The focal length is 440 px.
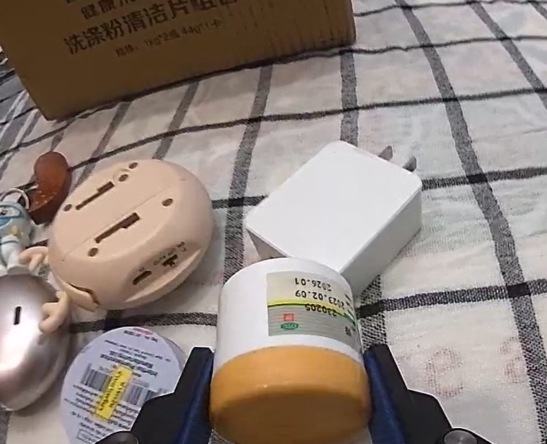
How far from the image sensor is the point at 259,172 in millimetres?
206

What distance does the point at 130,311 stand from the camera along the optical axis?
0.567 ft

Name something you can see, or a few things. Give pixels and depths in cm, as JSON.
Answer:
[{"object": "white jar", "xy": [290, 358], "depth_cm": 9.2}]

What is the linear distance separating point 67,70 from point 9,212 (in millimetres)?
118

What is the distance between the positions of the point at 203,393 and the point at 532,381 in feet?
0.324

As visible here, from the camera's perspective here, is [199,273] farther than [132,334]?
Yes

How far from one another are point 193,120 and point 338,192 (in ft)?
0.421

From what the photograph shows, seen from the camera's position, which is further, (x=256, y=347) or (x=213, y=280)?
(x=213, y=280)

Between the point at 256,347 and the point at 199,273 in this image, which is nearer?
the point at 256,347

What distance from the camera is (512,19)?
25.0 cm

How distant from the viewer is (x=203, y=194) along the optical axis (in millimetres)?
171

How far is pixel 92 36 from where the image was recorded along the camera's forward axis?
253 millimetres

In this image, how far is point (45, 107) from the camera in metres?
0.293

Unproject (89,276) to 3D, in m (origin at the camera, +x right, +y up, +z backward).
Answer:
(-0.065, -0.019, -0.147)

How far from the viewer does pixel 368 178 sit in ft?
0.510

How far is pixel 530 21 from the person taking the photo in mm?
245

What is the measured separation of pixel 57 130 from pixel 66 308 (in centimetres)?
19.7

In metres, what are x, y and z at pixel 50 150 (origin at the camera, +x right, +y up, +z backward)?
(-0.155, 0.051, -0.279)
